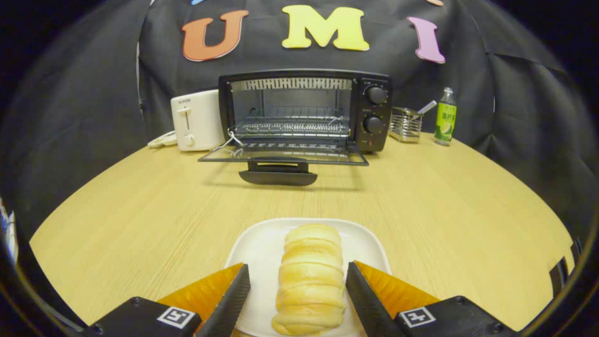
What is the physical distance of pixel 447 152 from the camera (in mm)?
470

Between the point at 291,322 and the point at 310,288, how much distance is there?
2.9 cm

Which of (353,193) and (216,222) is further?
(353,193)

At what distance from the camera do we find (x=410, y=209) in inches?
9.05

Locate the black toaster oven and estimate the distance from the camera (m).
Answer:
[304, 111], 0.559 m

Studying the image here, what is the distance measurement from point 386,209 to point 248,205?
171 millimetres

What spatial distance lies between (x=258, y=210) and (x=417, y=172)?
288 millimetres

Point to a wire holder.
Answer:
(405, 124)

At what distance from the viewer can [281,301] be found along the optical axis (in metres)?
0.109

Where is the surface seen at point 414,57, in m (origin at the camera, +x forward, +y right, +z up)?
(0.630, 0.459, 0.543)

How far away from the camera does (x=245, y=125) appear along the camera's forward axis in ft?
1.481

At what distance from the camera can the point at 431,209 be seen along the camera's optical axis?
0.226 m

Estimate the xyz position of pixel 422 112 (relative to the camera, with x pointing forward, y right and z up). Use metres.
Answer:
(0.468, 0.326, 0.184)

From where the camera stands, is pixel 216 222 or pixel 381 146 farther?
pixel 381 146

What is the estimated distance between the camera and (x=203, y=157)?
0.301m

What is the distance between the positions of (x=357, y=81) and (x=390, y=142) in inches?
10.35

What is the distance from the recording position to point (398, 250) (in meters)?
0.165

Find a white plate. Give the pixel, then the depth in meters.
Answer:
(263, 253), 0.169 meters

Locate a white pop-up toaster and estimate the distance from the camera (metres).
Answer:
(194, 119), 0.404 metres

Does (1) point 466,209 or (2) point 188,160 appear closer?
(1) point 466,209

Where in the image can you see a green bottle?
[445, 117]

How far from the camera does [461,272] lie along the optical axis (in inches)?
4.83

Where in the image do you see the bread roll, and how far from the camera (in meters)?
[311,279], 0.119 meters
